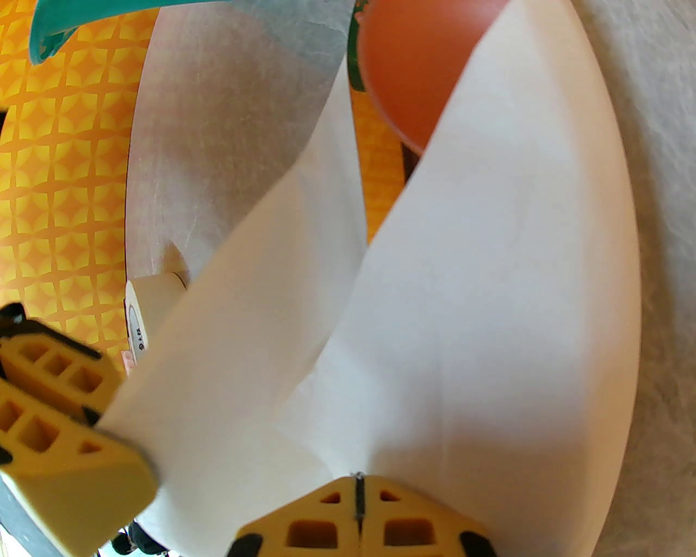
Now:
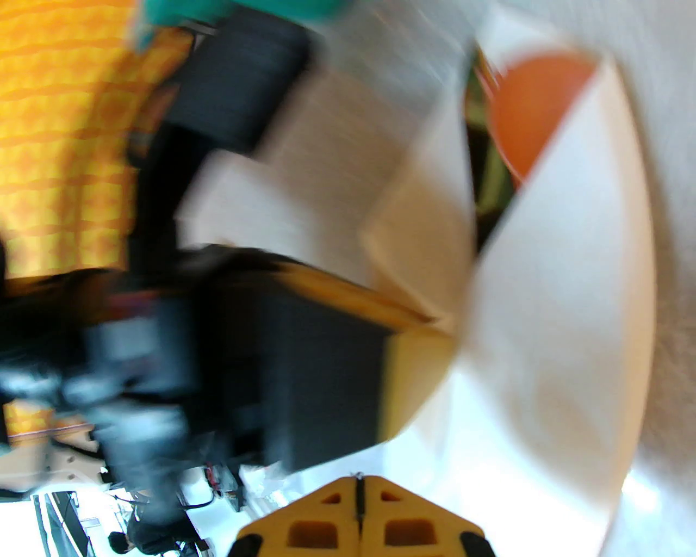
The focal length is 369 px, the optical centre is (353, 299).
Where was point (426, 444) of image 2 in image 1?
hidden
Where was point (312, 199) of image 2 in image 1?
[230, 196]
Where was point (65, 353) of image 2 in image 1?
out of view
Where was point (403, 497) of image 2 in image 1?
on the gripper
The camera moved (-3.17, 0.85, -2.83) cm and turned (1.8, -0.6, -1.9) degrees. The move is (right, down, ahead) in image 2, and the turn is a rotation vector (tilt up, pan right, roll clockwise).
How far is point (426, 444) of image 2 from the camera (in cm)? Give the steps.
Same point in image 1: hidden, so can't triangulate
Depth ≈ 14.6 cm
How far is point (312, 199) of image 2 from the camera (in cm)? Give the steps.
Same point in image 1: (230, 196)
Lens distortion: too large to triangulate
Depth ≈ 18.6 cm
